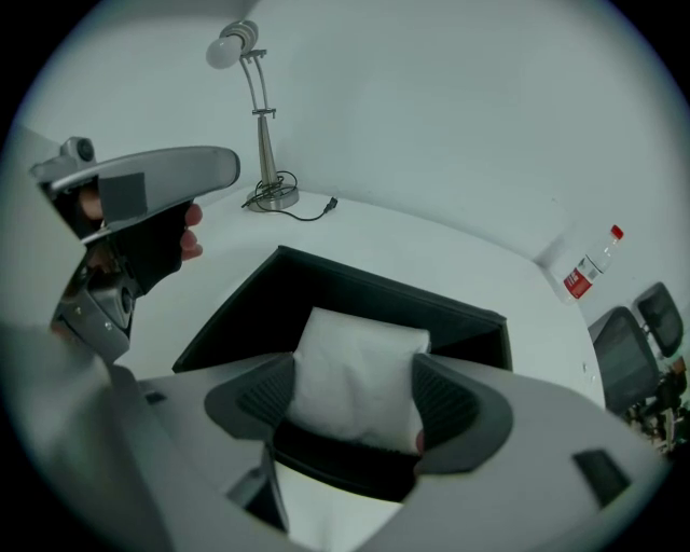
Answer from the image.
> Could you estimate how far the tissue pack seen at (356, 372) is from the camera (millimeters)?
82
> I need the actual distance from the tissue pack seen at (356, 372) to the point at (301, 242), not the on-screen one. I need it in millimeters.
271
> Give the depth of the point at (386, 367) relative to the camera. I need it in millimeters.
81
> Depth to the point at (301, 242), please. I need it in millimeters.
307
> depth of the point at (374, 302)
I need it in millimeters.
131
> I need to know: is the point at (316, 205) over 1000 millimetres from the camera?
No.
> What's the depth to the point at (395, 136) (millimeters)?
312
